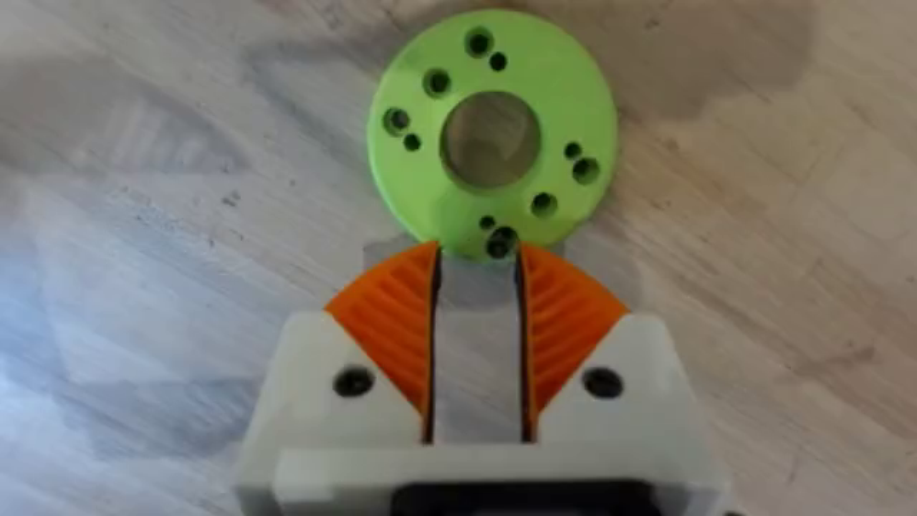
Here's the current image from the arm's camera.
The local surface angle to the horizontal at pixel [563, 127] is 0°.
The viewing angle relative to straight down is 20°.
